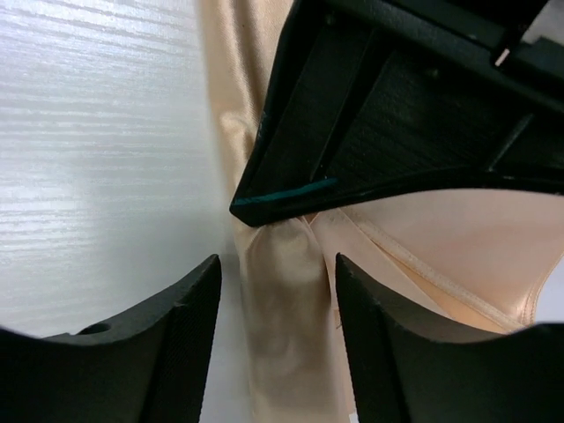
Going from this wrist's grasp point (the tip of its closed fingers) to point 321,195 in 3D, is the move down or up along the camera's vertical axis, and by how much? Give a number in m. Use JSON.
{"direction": "up", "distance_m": 0.026}

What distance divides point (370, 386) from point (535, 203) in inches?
7.39

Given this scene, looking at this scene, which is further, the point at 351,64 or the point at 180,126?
the point at 180,126

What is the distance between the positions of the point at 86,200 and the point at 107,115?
0.108ft

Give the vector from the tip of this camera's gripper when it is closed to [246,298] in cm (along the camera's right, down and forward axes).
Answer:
(-1.4, 1.8, 0.7)

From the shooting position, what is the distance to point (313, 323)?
165 millimetres

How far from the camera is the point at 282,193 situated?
0.120m

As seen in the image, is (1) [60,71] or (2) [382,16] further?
(1) [60,71]

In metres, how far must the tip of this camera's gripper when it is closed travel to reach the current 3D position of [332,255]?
0.035

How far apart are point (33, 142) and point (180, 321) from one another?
86 mm

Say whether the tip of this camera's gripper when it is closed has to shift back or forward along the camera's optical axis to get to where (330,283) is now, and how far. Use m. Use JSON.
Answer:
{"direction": "forward", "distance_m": 0.021}

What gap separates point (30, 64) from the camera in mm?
116

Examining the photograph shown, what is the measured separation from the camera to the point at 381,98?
0.297ft

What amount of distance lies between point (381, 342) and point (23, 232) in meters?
0.127

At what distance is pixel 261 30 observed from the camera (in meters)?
0.140

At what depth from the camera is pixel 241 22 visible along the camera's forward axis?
137mm

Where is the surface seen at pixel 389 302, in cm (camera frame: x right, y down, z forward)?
(2.9, 2.4, 9.2)

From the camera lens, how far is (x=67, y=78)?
0.120 meters

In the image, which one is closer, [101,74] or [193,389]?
[193,389]

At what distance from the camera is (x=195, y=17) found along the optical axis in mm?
131

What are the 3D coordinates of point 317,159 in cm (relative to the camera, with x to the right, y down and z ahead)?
(1.2, -1.7, 10.9)

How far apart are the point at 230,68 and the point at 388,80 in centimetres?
7.4

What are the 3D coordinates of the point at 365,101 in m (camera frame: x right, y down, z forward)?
(0.023, -0.030, 0.093)

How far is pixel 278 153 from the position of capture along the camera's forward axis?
0.116m

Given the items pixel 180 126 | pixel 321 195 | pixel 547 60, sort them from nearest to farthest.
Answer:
pixel 547 60 → pixel 321 195 → pixel 180 126

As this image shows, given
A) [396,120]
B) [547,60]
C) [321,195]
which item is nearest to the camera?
[547,60]

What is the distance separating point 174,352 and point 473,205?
0.185 metres
